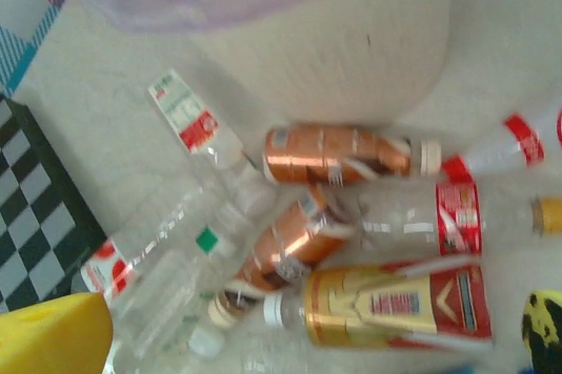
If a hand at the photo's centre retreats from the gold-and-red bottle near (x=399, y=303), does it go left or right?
left
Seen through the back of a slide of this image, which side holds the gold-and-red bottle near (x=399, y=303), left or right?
left
